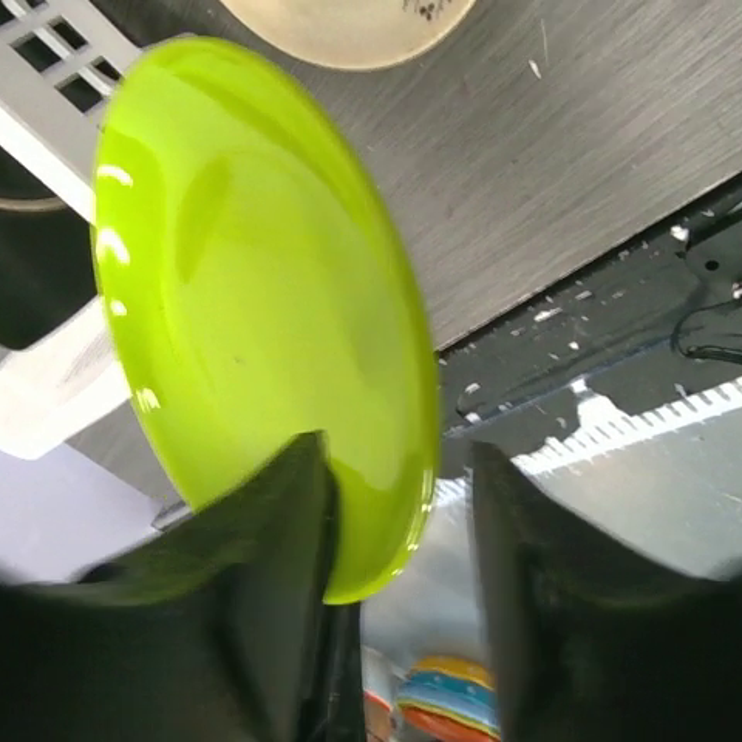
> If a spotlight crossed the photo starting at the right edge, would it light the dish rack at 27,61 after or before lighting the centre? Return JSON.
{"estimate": "after"}
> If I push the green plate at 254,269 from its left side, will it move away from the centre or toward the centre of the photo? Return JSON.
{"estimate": "toward the centre"}
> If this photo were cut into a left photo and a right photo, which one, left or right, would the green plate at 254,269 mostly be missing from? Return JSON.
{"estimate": "right"}
